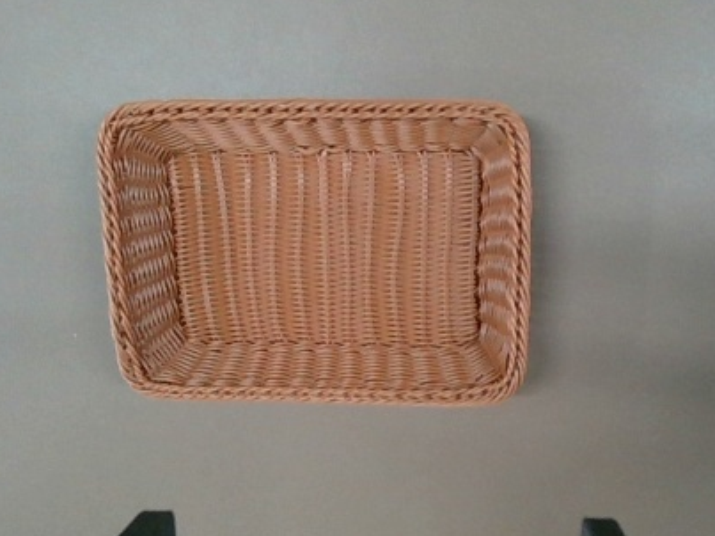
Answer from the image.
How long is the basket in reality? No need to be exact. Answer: about 344 mm
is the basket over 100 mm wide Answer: yes
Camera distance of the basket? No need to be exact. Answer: about 615 mm
